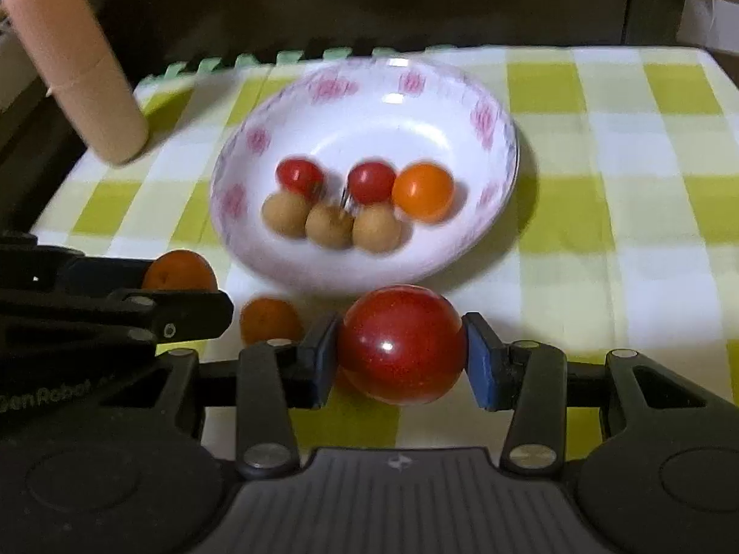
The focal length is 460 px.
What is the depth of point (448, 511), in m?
0.047
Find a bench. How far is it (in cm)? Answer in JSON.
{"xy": [667, 172], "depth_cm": 24.8}
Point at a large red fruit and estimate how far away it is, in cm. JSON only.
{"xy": [403, 344], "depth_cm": 11.8}
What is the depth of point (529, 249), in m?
0.237
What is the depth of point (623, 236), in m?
0.230
